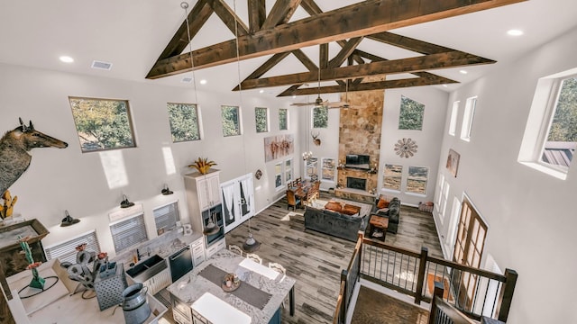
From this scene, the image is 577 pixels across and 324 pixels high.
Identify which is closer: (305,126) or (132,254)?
(132,254)

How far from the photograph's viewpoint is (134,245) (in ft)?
16.6

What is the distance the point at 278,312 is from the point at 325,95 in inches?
383

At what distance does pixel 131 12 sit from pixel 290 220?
7505mm

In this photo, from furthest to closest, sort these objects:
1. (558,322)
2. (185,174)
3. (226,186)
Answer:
(226,186), (185,174), (558,322)

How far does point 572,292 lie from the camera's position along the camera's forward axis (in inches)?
71.5

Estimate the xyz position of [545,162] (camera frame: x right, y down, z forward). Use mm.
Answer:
(3081, 5, 2482)

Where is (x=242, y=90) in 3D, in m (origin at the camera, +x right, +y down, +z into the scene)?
(-1.48, -2.33, 6.75)

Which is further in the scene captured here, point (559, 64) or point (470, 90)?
point (470, 90)

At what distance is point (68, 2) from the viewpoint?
252cm

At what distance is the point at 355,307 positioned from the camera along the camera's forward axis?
3.50 metres

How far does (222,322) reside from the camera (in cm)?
332

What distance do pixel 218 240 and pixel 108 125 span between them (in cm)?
410

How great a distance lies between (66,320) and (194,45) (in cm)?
426

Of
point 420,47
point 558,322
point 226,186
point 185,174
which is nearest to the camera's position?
point 558,322

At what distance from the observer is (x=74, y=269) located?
6.74 ft

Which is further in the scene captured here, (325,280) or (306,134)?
(306,134)

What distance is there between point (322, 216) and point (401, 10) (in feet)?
21.3

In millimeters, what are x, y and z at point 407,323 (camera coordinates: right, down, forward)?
(1828, 2477, 3174)

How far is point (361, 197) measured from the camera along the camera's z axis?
33.3 feet

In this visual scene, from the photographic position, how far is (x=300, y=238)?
23.9 ft

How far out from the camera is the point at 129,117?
184 inches

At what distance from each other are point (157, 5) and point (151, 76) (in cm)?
169
